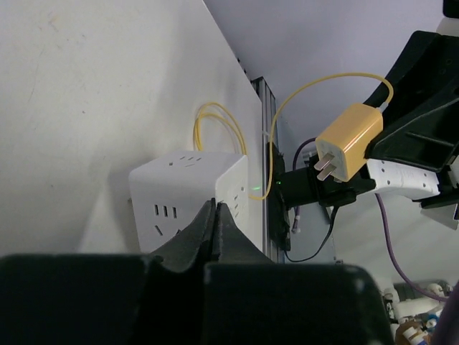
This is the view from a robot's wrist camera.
[request] Suppose something hits the white socket block @ x=171, y=187 on the side opposite the yellow plug. Does the white socket block @ x=171, y=187 move right or left in the image?
[reply] right
[request] If the white socket block @ x=171, y=187 rolls and bumps the yellow plug, does the yellow plug get pushed right or left as the camera sees it?
[reply] right
